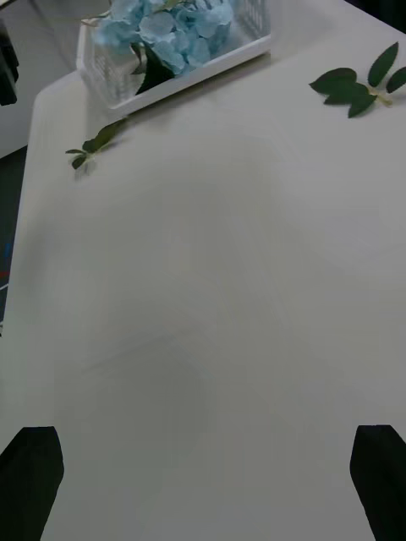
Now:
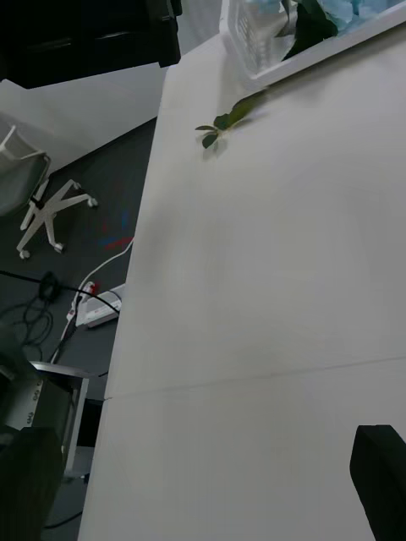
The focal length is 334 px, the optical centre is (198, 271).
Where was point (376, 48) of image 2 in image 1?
[207, 89]
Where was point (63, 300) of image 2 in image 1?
out of view
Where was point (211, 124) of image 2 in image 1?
[80, 148]
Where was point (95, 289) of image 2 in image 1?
out of view
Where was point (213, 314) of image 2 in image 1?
[92, 309]
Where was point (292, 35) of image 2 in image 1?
[144, 74]
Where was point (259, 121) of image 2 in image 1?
[122, 145]
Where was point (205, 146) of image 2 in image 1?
[75, 168]
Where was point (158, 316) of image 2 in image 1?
[42, 321]
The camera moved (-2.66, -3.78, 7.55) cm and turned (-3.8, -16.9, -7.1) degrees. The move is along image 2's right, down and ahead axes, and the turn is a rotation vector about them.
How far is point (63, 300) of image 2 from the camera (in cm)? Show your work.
Match in image 1: out of view, so can't triangulate
Estimated depth: about 190.1 cm
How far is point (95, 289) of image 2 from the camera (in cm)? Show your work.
Match in image 1: out of view, so can't triangulate
Estimated depth: about 180.8 cm
